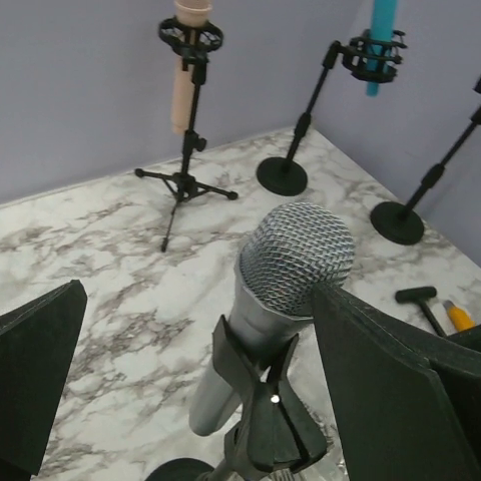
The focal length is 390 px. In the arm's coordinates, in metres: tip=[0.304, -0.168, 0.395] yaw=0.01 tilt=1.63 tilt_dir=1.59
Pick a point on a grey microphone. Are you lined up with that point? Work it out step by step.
Grey microphone: at (300, 248)
Where the gripper would land if it went straight down: below the picture
Offset right in the picture ≈ 0.036 m
Offset up in the picture ≈ 0.015 m
Picture right, in the arm's axes = (cos(yaw), sin(yaw)) = (cos(0.01), sin(0.01)) = (1.000, 0.010)
Picture up, in the arm's axes = (-sin(yaw), cos(yaw)) = (-0.010, 1.000)
Move = offset right × picture right + offset up × picture up = 0.036 × (1.000, 0.010) + 0.015 × (-0.010, 1.000) = (0.036, 0.015) m
Goal = tip + move = (0.304, -0.168) + (0.036, 0.015) = (0.340, -0.153) m
Distance to move = √(0.036² + 0.015²) = 0.039 m
Lined up (within 0.02 m)? 0.039 ≥ 0.02, so no
